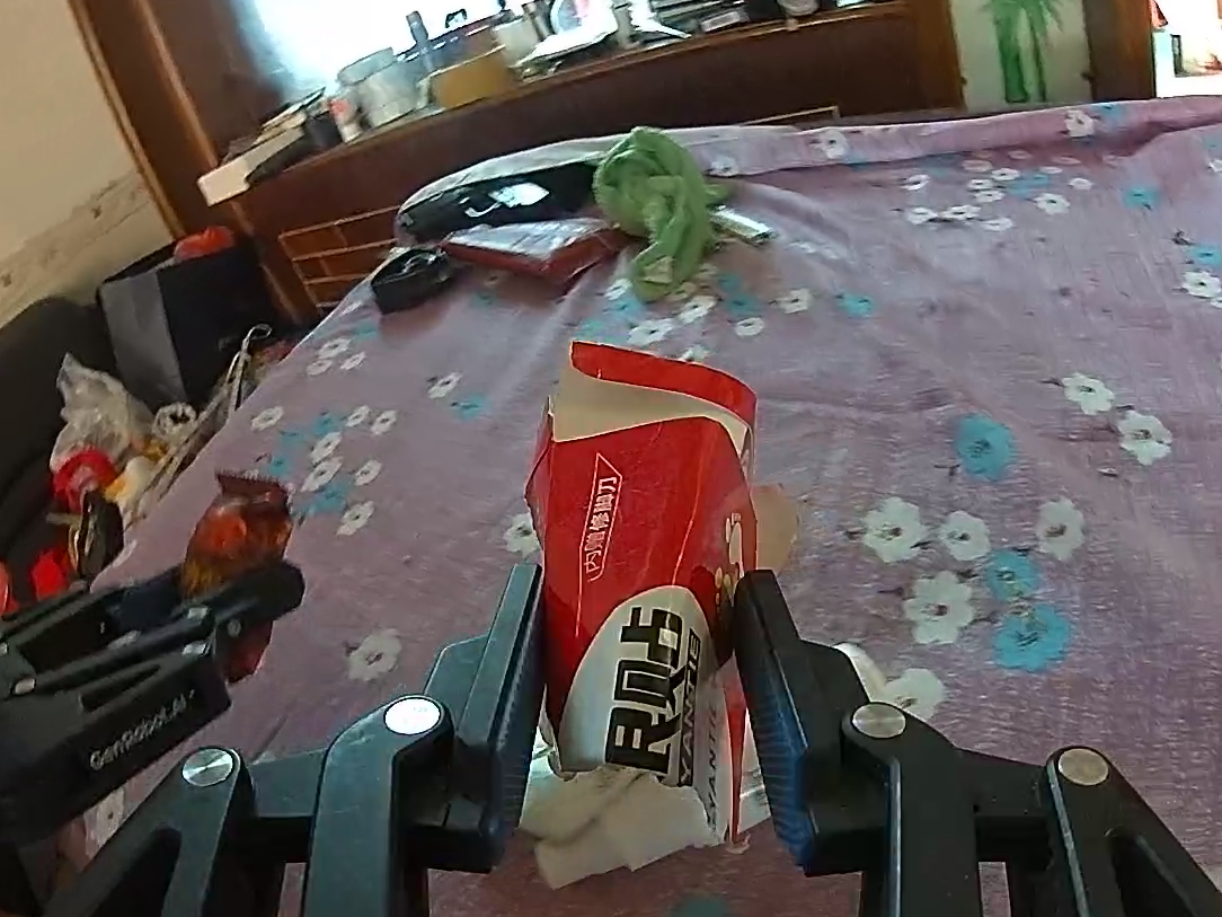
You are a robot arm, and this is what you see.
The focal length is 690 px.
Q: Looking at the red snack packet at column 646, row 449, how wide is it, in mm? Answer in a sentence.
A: From the image, the width of the red snack packet at column 646, row 449 is estimated at 29mm.
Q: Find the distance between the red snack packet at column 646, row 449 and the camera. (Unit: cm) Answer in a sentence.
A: From the viewpoint of this photo, the red snack packet at column 646, row 449 is 11.0cm away.
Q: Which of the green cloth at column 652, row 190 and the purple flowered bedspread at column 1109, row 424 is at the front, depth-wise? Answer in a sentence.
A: From the camera's viewpoint, the closer of the green cloth at column 652, row 190 and the purple flowered bedspread at column 1109, row 424 is the purple flowered bedspread.
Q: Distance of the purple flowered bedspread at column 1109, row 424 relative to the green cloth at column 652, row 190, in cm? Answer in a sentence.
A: As the crow flies, the green cloth at column 652, row 190 to the purple flowered bedspread at column 1109, row 424 is 31.1cm.
